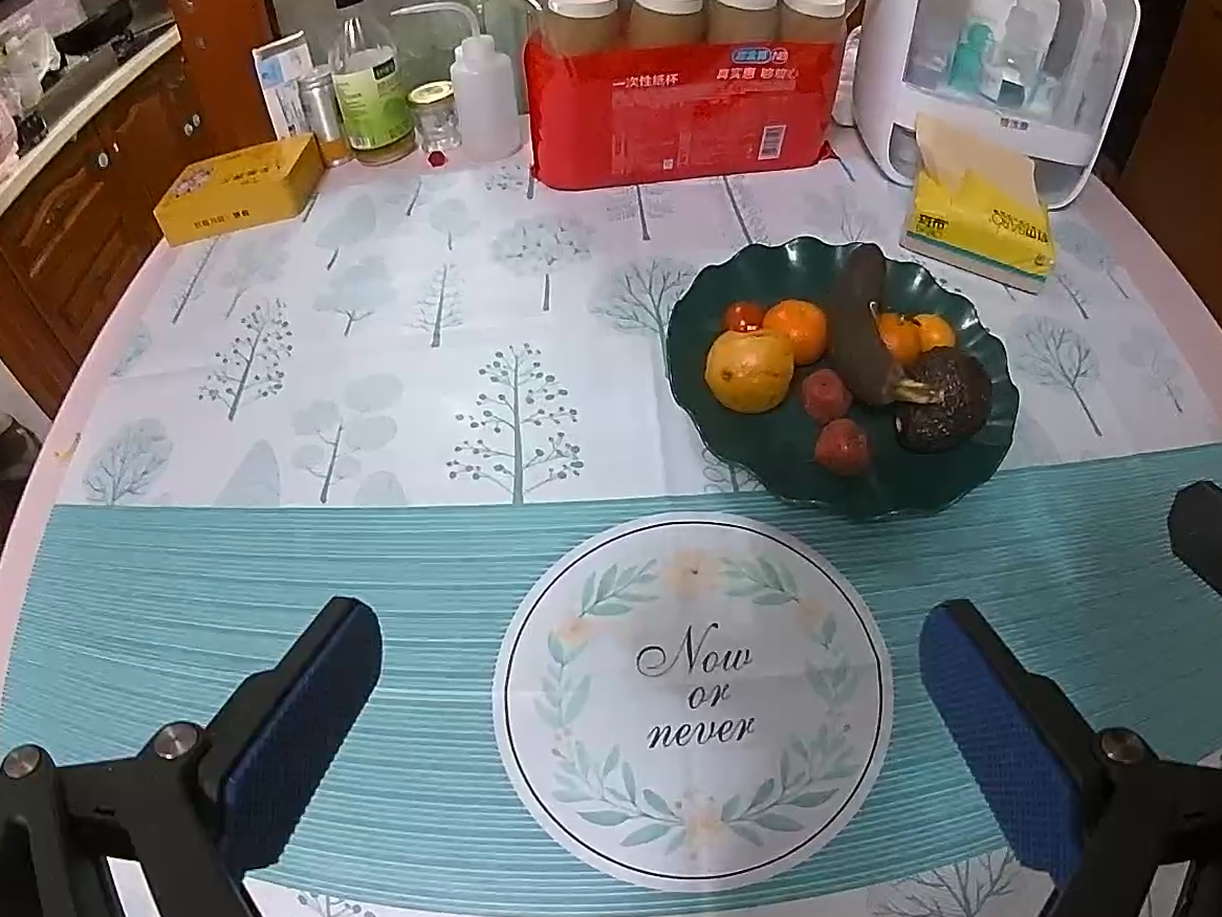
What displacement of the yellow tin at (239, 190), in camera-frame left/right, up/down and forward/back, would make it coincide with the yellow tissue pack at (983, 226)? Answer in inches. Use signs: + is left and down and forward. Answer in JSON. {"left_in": -27.2, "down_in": 2.8, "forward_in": -2.4}
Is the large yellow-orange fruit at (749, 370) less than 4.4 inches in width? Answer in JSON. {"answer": true}
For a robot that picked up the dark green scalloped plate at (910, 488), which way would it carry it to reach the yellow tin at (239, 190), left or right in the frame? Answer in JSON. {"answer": "left"}
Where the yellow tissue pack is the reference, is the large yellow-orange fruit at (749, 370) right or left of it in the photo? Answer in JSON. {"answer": "left"}
